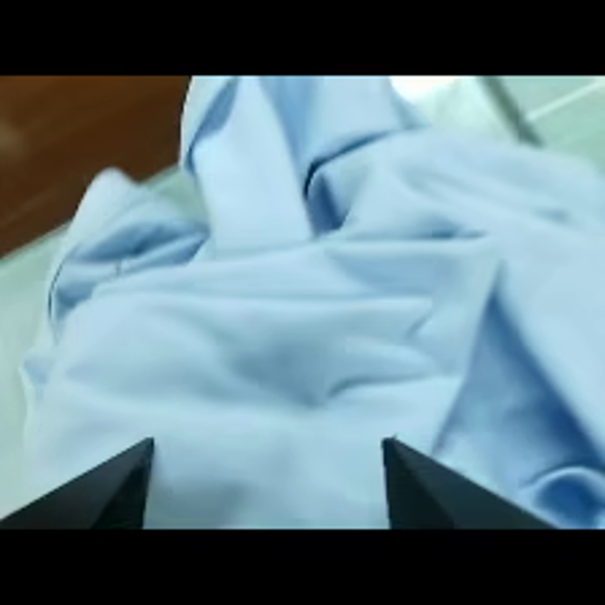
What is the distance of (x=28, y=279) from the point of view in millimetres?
313

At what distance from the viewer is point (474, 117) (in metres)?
0.270

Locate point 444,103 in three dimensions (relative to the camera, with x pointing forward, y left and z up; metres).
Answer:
(0.275, -0.081, 0.103)

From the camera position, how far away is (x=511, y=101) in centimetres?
26.7

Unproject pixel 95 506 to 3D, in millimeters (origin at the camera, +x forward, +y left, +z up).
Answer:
(145, 39, -40)

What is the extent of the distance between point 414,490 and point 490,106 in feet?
0.602

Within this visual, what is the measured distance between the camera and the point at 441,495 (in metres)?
0.153

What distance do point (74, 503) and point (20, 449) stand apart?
0.166 metres

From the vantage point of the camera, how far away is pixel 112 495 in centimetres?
15.3

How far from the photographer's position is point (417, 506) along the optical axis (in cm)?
16.7

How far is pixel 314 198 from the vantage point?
272mm

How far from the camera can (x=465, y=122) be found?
27.1 centimetres

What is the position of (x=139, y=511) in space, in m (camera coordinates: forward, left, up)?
(0.179, 0.036, -0.051)

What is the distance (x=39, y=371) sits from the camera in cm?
29.2
